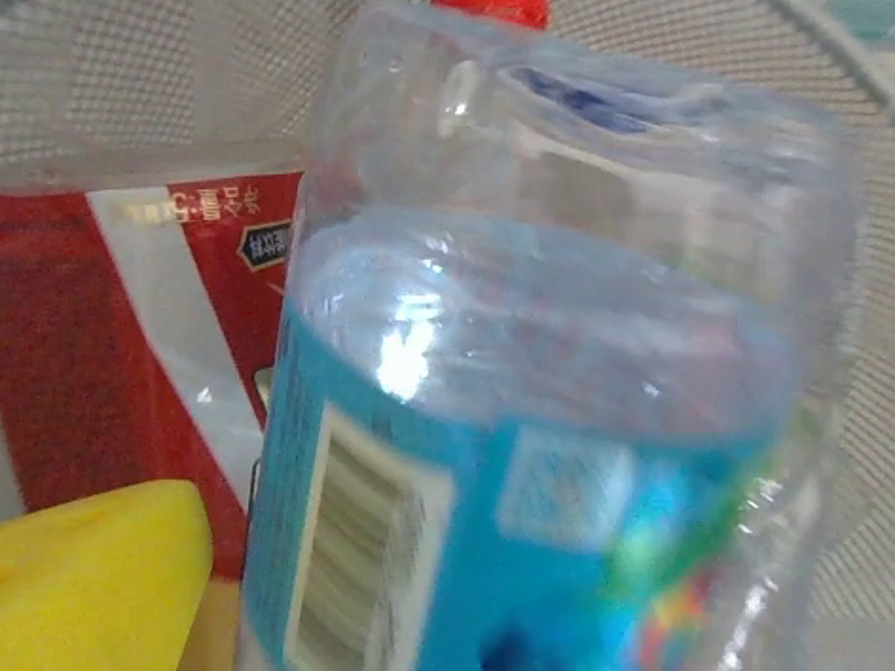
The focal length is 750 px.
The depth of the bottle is 7.7 centimeters.
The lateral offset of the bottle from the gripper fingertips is 0.6 centimeters left.
